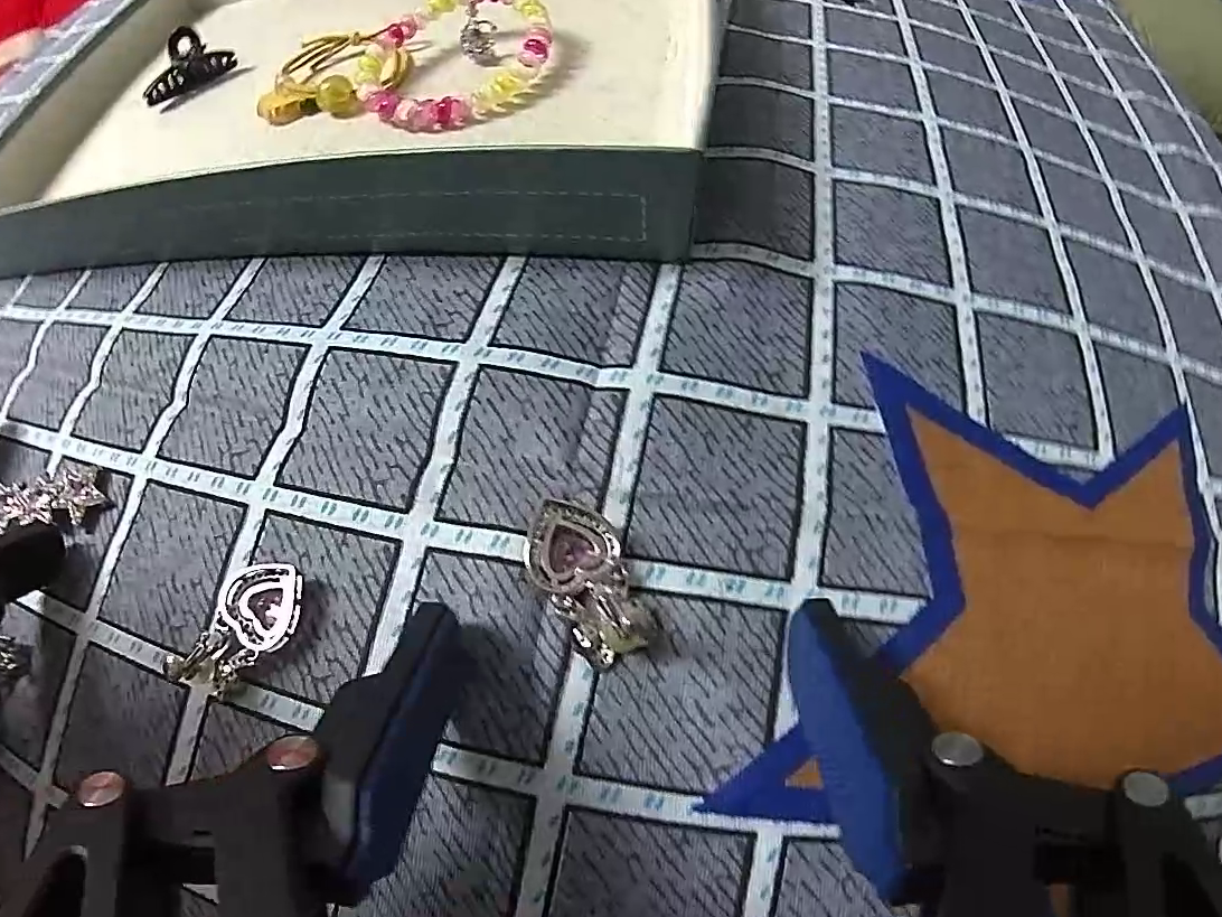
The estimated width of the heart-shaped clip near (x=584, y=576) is 0.6 in.
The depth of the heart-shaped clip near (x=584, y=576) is 5.1 in.
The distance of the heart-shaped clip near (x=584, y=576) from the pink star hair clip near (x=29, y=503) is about 6.1 in.
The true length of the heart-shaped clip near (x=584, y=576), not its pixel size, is 1.3 in.
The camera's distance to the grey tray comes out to 6.1 in.
